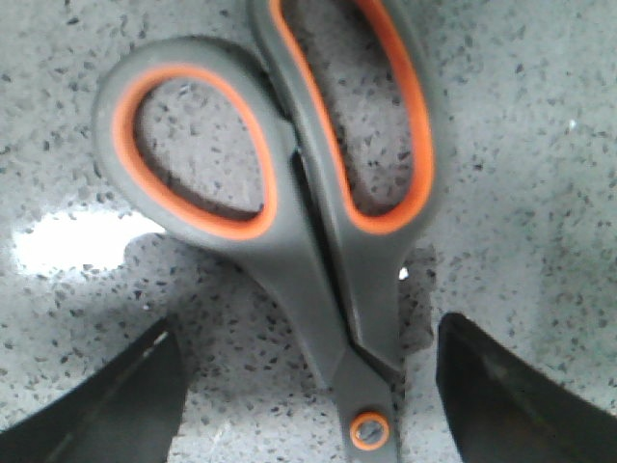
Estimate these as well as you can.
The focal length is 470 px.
the scissors left/right from fingers: 0.2 inches right.
jaw tips to the scissors forward along the approach axis: 0.4 inches.
up-down alignment to the scissors, tool frame: 0.5 inches up.
